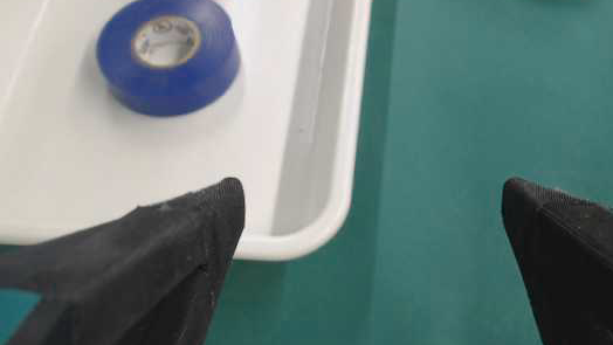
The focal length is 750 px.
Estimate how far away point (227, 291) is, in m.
0.35
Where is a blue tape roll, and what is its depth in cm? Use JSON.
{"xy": [167, 53], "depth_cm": 41.9}
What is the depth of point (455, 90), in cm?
41.3
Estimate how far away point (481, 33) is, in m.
0.43
